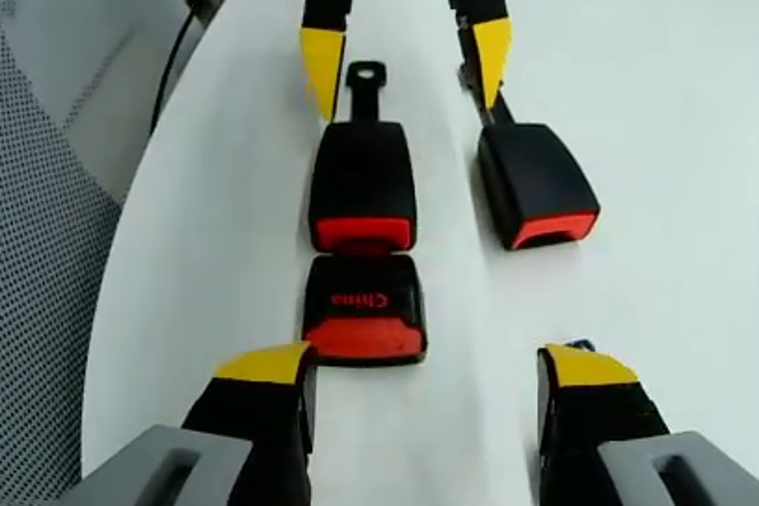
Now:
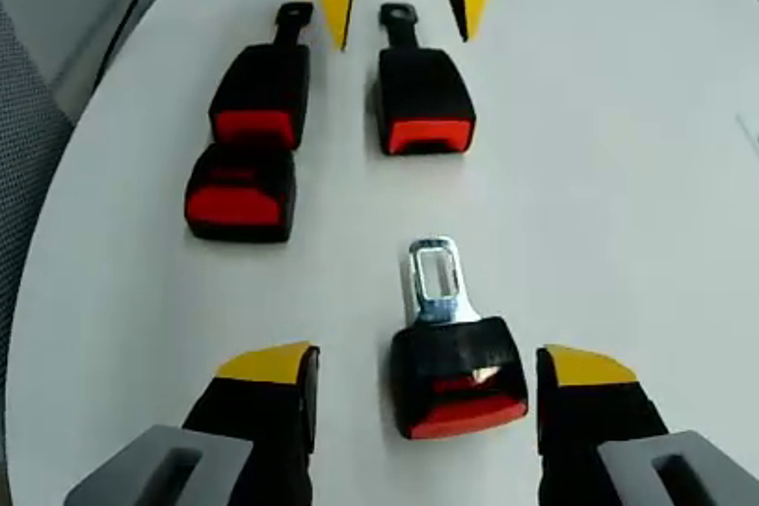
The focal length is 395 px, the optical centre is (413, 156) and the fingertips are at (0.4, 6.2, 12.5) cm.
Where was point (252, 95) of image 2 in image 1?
[358, 197]
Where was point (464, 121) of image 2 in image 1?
[589, 215]
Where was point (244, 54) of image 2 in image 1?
[328, 137]
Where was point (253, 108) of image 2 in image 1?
[364, 216]
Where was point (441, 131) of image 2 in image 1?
[566, 224]
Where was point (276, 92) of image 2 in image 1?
[387, 194]
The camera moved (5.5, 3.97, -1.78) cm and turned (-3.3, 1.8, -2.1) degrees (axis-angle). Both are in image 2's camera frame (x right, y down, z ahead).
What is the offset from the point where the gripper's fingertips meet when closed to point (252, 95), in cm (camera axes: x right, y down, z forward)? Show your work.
Match in image 1: (358, 197)
Lens distortion: too large to triangulate
Depth by eye ≈ 19.6 cm
Right of the camera ≈ -8.6 cm
Down from the camera ≈ -3.2 cm
Offset = (right, down, depth) - fingertips = (-8.6, -3.2, 19.6) - (0.4, 6.2, 12.5) = (-9.0, -9.4, 7.1) cm
Would closing now pinch that exact spot? no
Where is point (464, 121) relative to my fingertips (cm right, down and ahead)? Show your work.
Match in image 1: (589, 215)
Lens distortion: too large to triangulate
Depth by eye ≈ 20.8 cm
Right of the camera = (x - centre x) · depth / focal length = (464 - 413) · 20.8 / 395 = 2.7 cm
Down from the camera = (y - centre y) · depth / focal length = (121 - 156) · 20.8 / 395 = -1.8 cm
Offset = (right, down, depth) - fingertips = (2.7, -1.8, 20.8) - (0.4, 6.2, 12.5) = (2.3, -8.0, 8.3) cm
Would closing now pinch that exact spot? no
